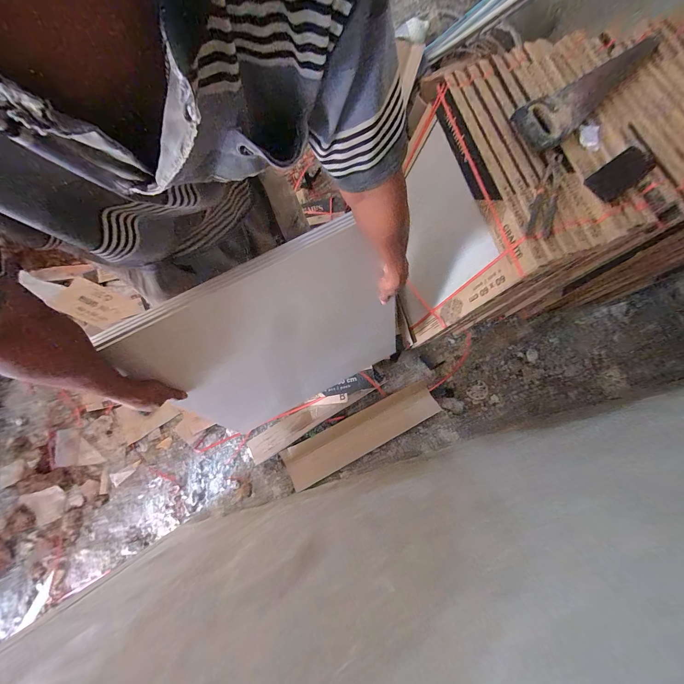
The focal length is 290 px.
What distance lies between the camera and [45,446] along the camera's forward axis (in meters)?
1.130

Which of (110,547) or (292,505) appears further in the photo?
(110,547)

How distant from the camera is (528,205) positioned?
2.218ft

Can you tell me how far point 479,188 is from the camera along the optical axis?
2.430 feet

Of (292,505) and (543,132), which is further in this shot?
(292,505)

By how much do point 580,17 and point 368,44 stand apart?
4.910 feet

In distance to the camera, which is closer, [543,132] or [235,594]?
[235,594]

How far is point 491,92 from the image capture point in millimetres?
762

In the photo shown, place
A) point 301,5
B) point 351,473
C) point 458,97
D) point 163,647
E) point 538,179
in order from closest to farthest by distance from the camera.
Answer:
point 301,5
point 163,647
point 538,179
point 458,97
point 351,473

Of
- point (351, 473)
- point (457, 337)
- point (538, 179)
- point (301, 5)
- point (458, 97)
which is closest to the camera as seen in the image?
point (301, 5)

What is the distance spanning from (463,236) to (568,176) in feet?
0.820

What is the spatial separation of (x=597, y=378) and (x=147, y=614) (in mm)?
1483

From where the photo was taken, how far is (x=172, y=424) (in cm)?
116.0

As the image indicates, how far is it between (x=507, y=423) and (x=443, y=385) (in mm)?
267

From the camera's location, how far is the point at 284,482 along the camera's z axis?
3.264ft

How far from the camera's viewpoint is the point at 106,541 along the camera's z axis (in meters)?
1.036

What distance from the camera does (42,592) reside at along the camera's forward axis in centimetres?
99.7

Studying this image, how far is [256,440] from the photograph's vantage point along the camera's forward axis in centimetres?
107.3

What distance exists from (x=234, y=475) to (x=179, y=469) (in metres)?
0.227

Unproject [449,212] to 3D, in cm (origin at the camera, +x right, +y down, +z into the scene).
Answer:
(31.7, -37.9, 85.5)

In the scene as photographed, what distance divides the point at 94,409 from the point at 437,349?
138.7cm

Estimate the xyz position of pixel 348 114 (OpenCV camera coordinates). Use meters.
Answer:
(0.006, -0.211, 0.270)

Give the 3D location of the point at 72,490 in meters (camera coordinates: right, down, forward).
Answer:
(-0.997, 0.551, 1.079)
